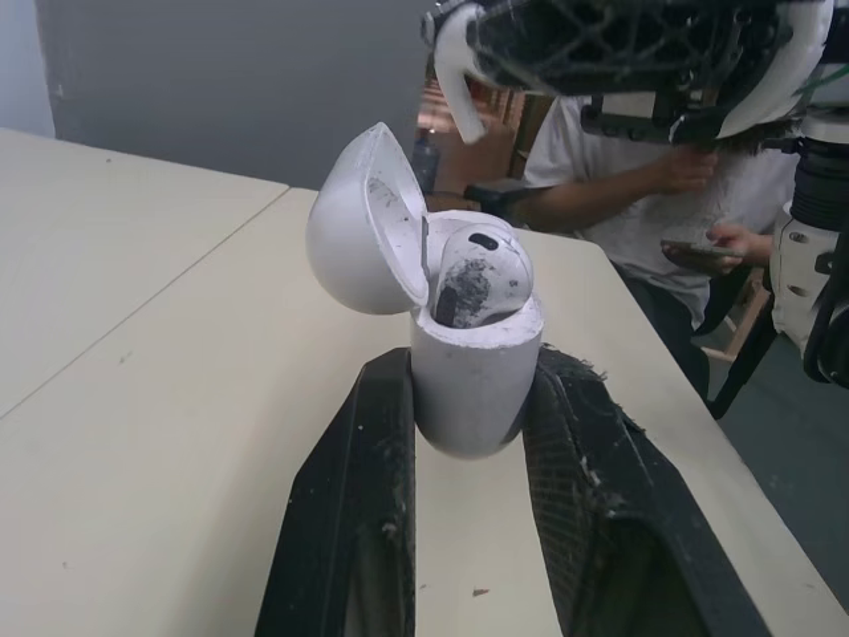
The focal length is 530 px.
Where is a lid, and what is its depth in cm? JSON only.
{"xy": [366, 226], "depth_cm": 6.8}
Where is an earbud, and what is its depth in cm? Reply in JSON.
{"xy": [484, 285], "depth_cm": 7.5}
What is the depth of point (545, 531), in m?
0.076
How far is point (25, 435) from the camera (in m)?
0.241
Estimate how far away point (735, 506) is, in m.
0.263
